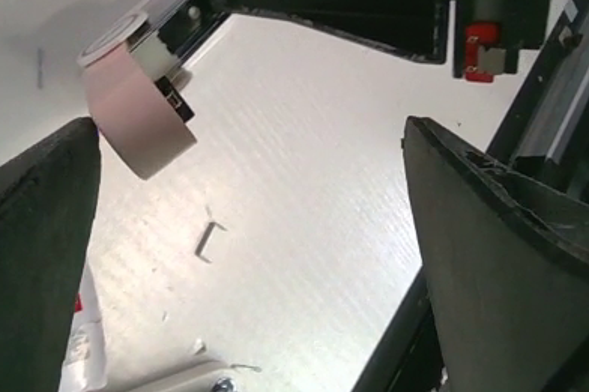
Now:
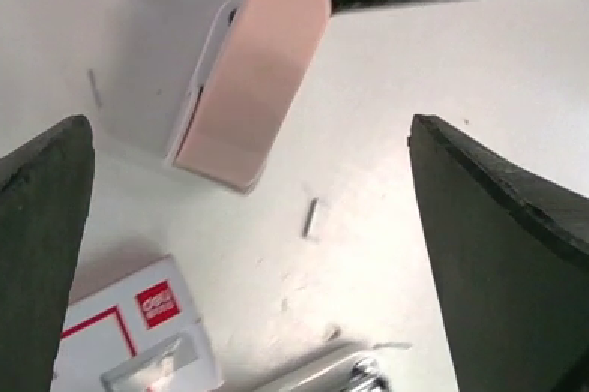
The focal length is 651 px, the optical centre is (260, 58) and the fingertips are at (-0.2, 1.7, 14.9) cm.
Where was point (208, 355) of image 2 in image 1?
[100, 353]
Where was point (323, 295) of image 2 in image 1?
[201, 311]
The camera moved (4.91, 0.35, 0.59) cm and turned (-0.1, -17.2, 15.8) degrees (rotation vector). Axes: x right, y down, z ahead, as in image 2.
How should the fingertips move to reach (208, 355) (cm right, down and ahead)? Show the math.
In image 1: (100, 353)
Lens distortion: small
Without the rotation = (100, 353) rotated by (0.1, 17.2, -15.8) degrees = (381, 354)
Disparity in x = 381 - 208 = 173 px
Pixels from centre = 381 - 260 = 121 px
Depth = (focal length × move right - pixels from centre × move ahead) / disparity = (651 × 4.91 - 121 × 0.59) / 173 = (3196.41 - 71.39) / 173 = 3125.02 / 173 = 18.1 cm
Right of the camera = (x - centre x) × depth / focal length = (208 - 260) × 18.1 / 651 = -1.4 cm
Down from the camera = (y - centre y) × depth / focal length = (355 - 58) × 18.1 / 651 = 8.3 cm
Offset = (right, down, depth) - fingertips = (-1.4, 8.3, 18.1) - (-0.2, 1.7, 14.9) = (-1.2, 6.6, 3.2) cm
Would closing now pinch that exact spot? no
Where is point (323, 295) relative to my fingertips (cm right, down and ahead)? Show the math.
In image 1: (201, 311)
Lens distortion: small
Without the rotation = (201, 311) rotated by (0.1, 17.2, -15.8) degrees = (471, 298)
Disparity in x = 471 - 323 = 148 px
Pixels from centre = 471 - 260 = 211 px
Depth = (focal length × move right - pixels from centre × move ahead) / disparity = (651 × 4.91 - 211 × 0.59) / 148 = (3196.41 - 124.49) / 148 = 3071.92 / 148 = 20.8 cm
Right of the camera = (x - centre x) × depth / focal length = (323 - 260) × 20.8 / 651 = 2.0 cm
Down from the camera = (y - centre y) × depth / focal length = (295 - 58) × 20.8 / 651 = 7.6 cm
Offset = (right, down, depth) - fingertips = (2.0, 7.6, 20.8) - (-0.2, 1.7, 14.9) = (2.2, 5.9, 5.9) cm
Would closing now pinch that exact spot? no
